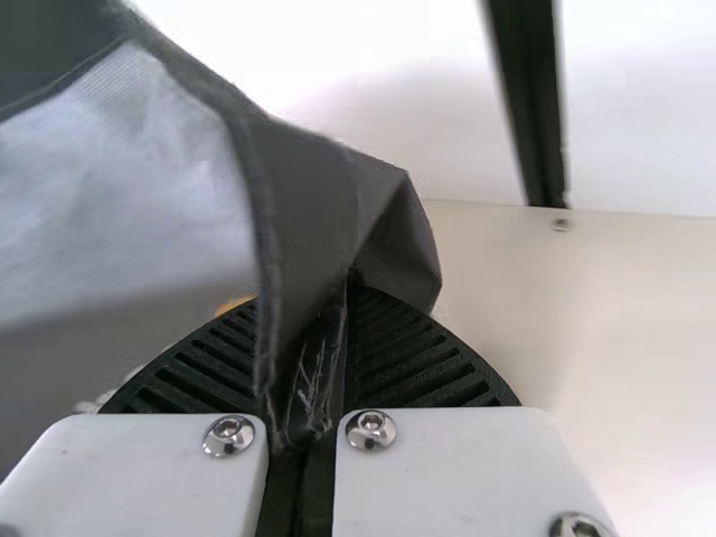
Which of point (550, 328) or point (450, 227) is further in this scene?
point (450, 227)

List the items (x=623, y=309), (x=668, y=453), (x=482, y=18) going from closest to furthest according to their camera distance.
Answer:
(x=482, y=18)
(x=668, y=453)
(x=623, y=309)

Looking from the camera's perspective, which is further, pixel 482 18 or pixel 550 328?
pixel 550 328

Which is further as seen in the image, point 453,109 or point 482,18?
point 453,109

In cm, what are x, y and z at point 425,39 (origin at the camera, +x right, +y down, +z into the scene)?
(4.6, -15.7, 30.1)

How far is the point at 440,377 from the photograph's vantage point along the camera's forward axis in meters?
0.08

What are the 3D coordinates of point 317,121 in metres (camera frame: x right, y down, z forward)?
(-0.041, -0.145, 0.436)

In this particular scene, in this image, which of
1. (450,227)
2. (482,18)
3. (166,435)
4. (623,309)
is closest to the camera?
(166,435)

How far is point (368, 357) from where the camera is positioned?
0.09 metres

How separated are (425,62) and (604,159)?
164 millimetres

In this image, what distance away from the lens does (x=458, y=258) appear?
1.503 feet

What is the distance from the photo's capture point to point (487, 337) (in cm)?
41.2

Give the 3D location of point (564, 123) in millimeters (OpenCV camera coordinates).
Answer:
(154, -108, 328)

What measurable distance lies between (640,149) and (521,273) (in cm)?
14.5

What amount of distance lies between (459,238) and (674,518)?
0.29 metres

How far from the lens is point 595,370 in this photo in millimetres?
361

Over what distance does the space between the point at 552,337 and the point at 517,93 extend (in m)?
0.21

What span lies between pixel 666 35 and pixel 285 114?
0.32m

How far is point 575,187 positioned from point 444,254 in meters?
0.14

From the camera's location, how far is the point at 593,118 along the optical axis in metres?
0.32

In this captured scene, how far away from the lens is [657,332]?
35.4 cm

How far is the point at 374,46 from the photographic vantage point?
324 mm

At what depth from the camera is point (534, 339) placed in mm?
393
